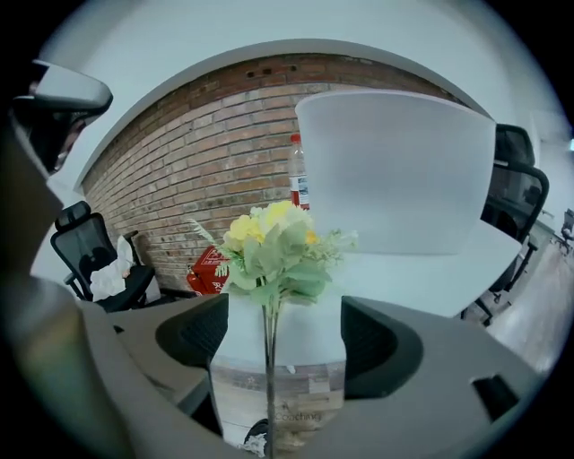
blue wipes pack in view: no
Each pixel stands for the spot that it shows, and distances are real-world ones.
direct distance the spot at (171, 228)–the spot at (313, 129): 36.8 in
